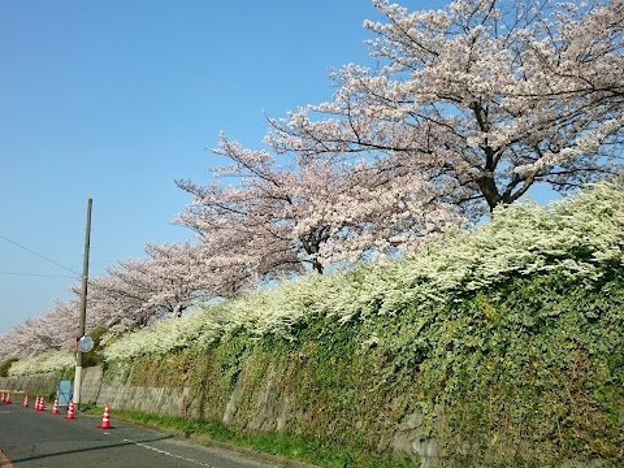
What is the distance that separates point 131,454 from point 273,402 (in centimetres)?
339

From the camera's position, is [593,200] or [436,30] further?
[436,30]

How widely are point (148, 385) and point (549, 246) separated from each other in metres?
20.2

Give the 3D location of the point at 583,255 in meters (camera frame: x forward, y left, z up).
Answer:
(7.17, -3.28, -0.26)

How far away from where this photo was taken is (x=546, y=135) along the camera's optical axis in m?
13.4

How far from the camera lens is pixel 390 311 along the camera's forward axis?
408 inches

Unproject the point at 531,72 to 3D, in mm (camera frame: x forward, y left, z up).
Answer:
(12500, -4618, 3413)

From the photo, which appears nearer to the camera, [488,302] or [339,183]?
[488,302]

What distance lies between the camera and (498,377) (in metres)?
7.86

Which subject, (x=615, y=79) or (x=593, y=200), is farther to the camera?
(x=615, y=79)

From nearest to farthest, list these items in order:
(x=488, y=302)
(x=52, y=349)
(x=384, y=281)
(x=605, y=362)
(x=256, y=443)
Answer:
(x=605, y=362)
(x=488, y=302)
(x=384, y=281)
(x=256, y=443)
(x=52, y=349)

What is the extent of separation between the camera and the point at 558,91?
11493 mm

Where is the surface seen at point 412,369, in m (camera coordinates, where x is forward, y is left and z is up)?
(9.50, -1.62, -2.18)

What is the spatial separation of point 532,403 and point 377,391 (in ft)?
11.0

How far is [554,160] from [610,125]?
3.80 feet

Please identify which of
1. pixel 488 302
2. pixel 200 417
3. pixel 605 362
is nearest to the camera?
pixel 605 362

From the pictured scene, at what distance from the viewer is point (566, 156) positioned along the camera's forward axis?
11.9 meters

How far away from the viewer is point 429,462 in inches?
344

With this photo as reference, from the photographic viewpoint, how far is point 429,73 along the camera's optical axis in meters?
12.5

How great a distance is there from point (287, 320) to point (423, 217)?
3889 millimetres

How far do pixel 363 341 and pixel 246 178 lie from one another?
10.0 m

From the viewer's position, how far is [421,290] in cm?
949

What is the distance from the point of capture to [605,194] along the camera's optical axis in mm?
7255
